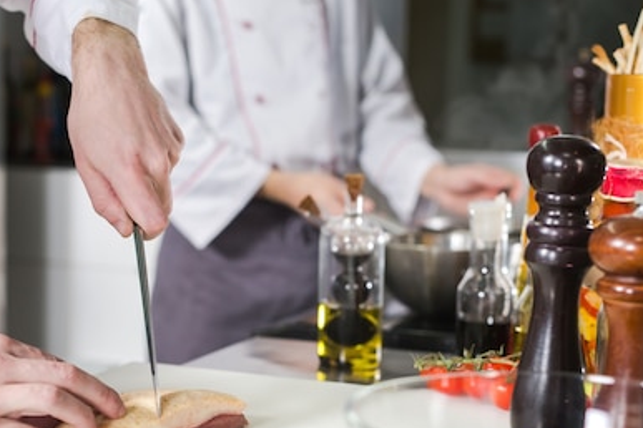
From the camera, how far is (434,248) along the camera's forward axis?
143 cm

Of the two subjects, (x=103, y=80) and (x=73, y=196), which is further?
(x=73, y=196)

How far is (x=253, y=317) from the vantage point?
2.19m

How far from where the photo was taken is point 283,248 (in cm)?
220

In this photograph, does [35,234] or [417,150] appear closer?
[417,150]

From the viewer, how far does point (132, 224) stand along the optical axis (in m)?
0.98

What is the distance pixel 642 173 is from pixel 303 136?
53.3 inches

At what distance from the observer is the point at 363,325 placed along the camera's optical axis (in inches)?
49.1

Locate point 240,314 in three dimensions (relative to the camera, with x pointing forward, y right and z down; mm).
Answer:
(2181, -139, 171)

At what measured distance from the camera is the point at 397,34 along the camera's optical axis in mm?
2992

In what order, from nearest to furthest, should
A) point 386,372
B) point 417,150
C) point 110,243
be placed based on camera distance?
point 386,372
point 417,150
point 110,243

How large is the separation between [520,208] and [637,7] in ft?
2.05

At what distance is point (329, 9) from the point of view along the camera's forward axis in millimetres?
2397

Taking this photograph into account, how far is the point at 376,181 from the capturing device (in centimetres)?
242

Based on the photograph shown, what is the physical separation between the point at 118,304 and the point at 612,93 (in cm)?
204

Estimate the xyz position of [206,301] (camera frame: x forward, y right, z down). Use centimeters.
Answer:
(219, -20, 15)

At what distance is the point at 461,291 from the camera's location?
3.99ft

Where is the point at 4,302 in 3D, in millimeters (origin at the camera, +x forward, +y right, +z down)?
(3121, -780, 218)

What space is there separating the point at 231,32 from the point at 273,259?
16.1 inches

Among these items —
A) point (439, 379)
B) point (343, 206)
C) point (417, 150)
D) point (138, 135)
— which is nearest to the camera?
point (439, 379)

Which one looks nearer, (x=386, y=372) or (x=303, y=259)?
(x=386, y=372)

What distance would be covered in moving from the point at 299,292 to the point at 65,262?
42.2 inches

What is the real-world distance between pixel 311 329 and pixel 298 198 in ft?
2.09
